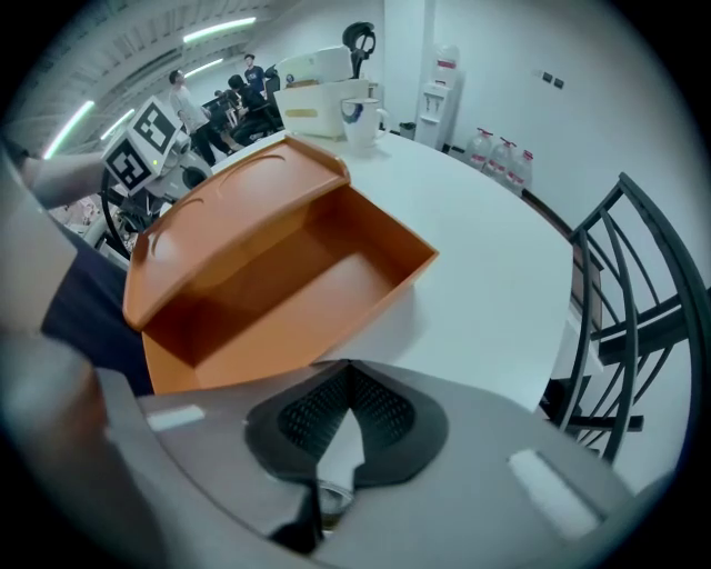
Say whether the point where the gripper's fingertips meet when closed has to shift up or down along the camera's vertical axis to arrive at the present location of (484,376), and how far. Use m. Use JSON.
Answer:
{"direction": "down", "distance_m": 0.035}

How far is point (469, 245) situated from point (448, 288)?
0.07 metres

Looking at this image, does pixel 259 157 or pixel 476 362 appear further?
pixel 259 157

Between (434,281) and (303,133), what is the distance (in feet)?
1.56

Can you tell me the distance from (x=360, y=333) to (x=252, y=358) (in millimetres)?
103

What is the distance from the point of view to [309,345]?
138mm

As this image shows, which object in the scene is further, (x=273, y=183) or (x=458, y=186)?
(x=458, y=186)

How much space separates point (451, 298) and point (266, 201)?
194 mm

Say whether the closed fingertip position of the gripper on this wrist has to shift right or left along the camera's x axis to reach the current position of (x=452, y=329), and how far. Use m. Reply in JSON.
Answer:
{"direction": "right", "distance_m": 0.099}

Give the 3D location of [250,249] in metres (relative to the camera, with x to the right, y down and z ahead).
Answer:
(-0.113, -0.033, 0.166)

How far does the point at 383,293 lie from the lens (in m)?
0.16

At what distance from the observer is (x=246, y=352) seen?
5.30 inches

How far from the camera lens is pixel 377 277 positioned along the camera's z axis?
0.16m

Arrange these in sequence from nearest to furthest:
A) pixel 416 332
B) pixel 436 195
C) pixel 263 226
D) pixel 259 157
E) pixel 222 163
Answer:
pixel 263 226 < pixel 416 332 < pixel 259 157 < pixel 436 195 < pixel 222 163

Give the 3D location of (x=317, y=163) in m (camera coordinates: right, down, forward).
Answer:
(-0.036, -0.115, 0.146)

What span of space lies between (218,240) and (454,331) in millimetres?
218

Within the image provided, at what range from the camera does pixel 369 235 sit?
0.18 metres

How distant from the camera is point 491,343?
0.419 feet

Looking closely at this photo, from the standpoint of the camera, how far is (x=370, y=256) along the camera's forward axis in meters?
0.17

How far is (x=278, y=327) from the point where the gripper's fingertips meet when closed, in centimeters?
7.4

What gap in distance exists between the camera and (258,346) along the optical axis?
13.8cm

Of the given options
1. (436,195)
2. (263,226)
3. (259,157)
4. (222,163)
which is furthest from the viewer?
(222,163)

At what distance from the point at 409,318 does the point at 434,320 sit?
0.03 metres

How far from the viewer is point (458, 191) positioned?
0.22m

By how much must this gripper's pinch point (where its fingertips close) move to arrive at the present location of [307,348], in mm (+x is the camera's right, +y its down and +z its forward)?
(-33, 8, 31)

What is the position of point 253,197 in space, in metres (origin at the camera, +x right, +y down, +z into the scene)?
(-0.091, -0.075, 0.131)
